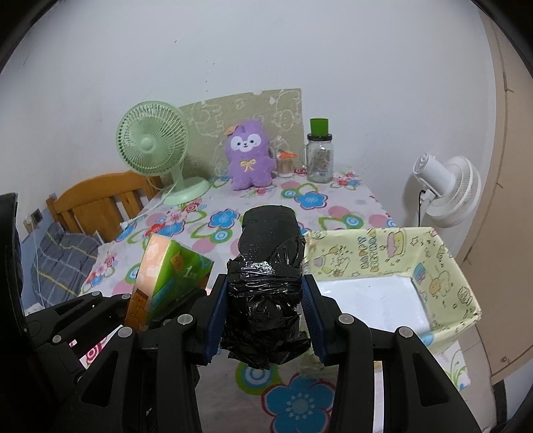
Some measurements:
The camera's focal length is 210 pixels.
Question: the purple plush how wide
Give it in centimetres. Number only.
Answer: 12.3

Question: the black plastic-wrapped roll how wide
Give it in centimetres. Number only.
Answer: 4.0

Question: Is it the black plastic-wrapped roll or the yellow patterned box at pixel <415, 253> that's closer to the camera?
Answer: black plastic-wrapped roll

Question: Can you tell how far the purple plush is from the camera, in centimetres? Number only.
Answer: 56.9

